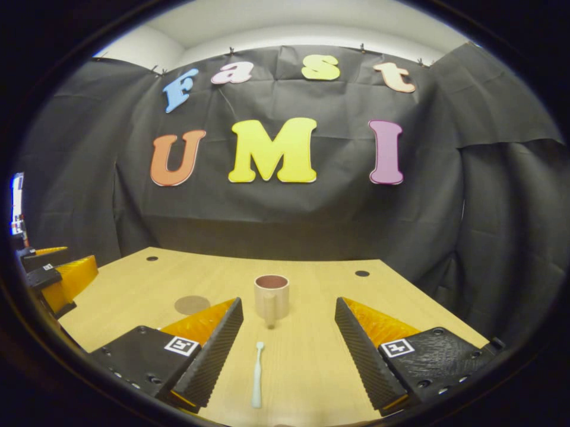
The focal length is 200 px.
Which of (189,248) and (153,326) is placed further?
(189,248)

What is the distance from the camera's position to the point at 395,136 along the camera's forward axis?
63.9cm

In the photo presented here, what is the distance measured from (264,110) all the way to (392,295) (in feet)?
3.115

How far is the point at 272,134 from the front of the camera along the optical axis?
0.749 metres

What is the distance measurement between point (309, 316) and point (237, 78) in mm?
1192

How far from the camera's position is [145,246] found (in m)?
0.830

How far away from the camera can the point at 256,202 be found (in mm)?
755

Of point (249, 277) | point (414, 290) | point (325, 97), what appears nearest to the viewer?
point (414, 290)

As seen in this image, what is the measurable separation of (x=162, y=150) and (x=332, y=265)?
1016 mm

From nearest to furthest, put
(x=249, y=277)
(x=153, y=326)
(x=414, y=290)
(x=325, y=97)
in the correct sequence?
(x=153, y=326), (x=414, y=290), (x=249, y=277), (x=325, y=97)

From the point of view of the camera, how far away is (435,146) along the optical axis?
0.622 metres

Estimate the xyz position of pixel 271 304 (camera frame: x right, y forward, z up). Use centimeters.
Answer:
(-3.0, 34.0, -20.5)

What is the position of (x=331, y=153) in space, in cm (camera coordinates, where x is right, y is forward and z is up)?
(18.2, 71.8, 27.3)

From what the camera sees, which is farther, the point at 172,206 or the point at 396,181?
the point at 172,206

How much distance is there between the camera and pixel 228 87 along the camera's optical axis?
750mm

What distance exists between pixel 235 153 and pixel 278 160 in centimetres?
19.3

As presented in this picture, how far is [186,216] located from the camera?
77.6 cm

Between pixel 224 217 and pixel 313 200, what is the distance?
371mm

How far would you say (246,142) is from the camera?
2.500 feet

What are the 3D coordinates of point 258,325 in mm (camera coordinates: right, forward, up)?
(-61, 345, -276)

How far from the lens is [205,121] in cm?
77.2

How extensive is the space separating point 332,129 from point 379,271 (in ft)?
2.206

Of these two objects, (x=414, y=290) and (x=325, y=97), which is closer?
(x=414, y=290)
